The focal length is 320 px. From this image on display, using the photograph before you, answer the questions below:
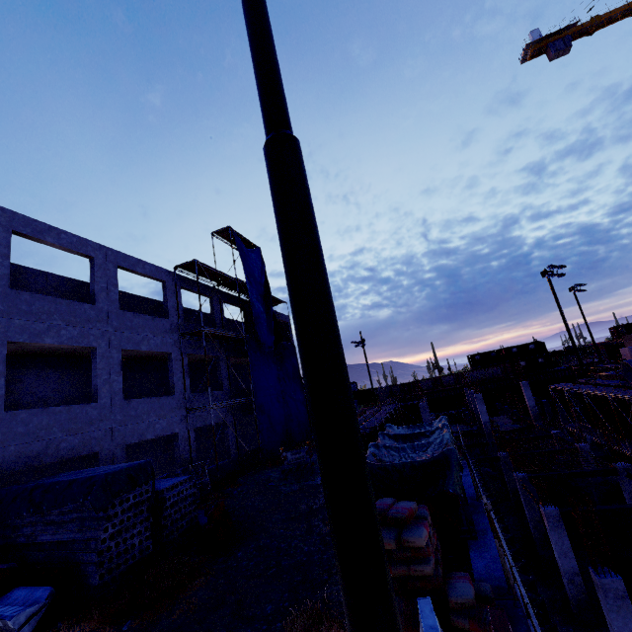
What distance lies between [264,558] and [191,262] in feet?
48.4

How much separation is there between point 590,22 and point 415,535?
71.7 m

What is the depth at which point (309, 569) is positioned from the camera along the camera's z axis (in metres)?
6.80

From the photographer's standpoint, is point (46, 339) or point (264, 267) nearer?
point (46, 339)

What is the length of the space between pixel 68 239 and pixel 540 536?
28.0 m

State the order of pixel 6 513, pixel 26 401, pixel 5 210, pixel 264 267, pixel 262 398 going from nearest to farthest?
pixel 6 513 < pixel 5 210 < pixel 26 401 < pixel 262 398 < pixel 264 267

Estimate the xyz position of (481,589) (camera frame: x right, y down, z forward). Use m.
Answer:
(2.59, 4.27, 4.95)

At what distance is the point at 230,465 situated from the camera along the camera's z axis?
18547mm

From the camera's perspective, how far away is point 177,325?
1739 cm

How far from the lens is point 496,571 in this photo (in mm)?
5594

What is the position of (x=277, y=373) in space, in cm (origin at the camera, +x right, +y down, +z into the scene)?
(-280, 426, 2331)

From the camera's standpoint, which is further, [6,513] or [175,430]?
[175,430]

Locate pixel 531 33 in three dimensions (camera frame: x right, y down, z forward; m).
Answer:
(32.33, -42.39, 47.34)

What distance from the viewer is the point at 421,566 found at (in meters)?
4.96

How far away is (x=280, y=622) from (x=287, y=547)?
101 inches

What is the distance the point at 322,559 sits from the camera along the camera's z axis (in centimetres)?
702

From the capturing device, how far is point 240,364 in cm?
2939

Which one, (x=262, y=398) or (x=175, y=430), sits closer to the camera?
(x=175, y=430)

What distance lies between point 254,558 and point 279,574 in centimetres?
128

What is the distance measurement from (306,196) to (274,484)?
14.8m

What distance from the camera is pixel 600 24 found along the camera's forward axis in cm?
4628

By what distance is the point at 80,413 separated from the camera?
11.6m

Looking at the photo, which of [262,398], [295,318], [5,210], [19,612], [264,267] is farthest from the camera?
[264,267]
